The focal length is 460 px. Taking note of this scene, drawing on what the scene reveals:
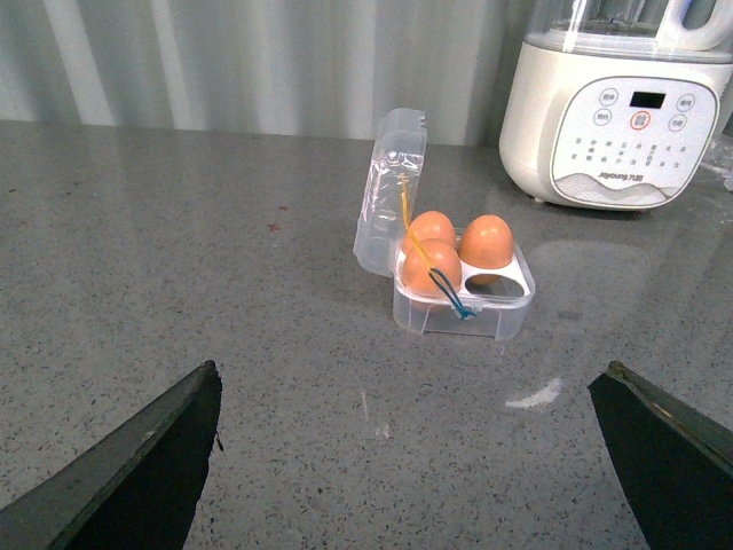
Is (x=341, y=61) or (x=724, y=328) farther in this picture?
(x=341, y=61)

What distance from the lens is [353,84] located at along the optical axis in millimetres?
697

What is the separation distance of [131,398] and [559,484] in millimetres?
239

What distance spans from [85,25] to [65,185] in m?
0.299

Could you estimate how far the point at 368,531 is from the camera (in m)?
0.206

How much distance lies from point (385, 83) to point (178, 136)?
33.4 cm

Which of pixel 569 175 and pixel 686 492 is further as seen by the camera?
pixel 569 175

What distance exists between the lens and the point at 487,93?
69.4 centimetres

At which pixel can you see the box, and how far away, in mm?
[458, 315], 306 mm

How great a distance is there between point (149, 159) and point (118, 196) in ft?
0.447

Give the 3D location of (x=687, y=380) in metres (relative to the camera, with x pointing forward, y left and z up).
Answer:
(0.300, -0.214, -0.066)

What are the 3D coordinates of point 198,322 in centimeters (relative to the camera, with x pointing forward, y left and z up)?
(32.5, 11.9, -2.9)

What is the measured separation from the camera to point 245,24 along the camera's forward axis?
0.657m

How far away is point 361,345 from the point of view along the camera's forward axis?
1.026 ft

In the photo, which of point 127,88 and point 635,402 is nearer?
point 635,402

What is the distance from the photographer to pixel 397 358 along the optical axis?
0.996 ft

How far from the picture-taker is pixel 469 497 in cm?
22.2

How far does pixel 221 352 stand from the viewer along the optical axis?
29.9 cm
